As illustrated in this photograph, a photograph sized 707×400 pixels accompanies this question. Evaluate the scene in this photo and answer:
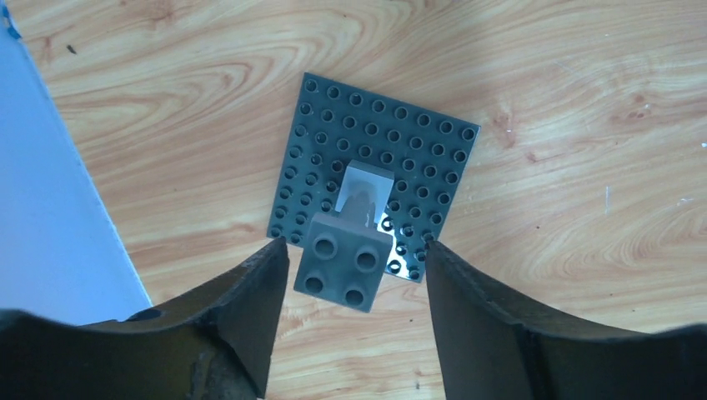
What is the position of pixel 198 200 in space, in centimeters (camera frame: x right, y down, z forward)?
(-13.0, -0.3, 29.0)

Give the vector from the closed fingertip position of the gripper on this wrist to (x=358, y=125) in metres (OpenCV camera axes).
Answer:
(0.001, -0.072, 0.104)

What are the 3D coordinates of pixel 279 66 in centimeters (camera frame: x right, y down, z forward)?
(-5.7, -9.8, 25.5)

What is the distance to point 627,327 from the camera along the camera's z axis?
0.293 m

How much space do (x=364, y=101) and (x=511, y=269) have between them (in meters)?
0.174

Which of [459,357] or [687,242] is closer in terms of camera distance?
[459,357]

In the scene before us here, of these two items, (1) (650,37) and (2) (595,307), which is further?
(2) (595,307)

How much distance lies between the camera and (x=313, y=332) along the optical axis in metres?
0.318

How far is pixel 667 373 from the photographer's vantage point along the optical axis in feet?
0.129

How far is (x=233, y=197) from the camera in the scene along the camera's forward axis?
0.940ft

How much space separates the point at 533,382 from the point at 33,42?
368mm

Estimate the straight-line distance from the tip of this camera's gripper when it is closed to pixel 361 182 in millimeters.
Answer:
90

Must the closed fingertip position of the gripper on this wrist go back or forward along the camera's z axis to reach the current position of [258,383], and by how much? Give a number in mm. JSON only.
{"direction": "back", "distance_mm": 40}

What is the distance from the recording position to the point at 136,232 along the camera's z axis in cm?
30.2

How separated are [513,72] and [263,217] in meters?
0.214

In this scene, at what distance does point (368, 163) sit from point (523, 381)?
0.206 meters

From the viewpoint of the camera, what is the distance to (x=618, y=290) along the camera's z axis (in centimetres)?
28.4

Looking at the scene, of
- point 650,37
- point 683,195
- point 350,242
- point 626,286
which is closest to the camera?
point 350,242

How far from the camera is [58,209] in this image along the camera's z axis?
28.5 cm

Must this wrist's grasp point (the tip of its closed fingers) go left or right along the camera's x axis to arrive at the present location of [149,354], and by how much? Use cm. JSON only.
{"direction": "left", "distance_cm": 2.9}

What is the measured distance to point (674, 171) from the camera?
0.255 metres

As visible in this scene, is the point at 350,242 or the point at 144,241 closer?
the point at 350,242

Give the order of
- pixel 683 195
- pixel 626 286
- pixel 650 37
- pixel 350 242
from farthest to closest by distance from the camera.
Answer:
1. pixel 626 286
2. pixel 683 195
3. pixel 650 37
4. pixel 350 242

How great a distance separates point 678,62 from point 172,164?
36.5 cm

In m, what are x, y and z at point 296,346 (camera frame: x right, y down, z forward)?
(-0.057, 0.128, 0.324)

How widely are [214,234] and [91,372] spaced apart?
0.874 ft

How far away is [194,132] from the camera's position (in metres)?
0.274
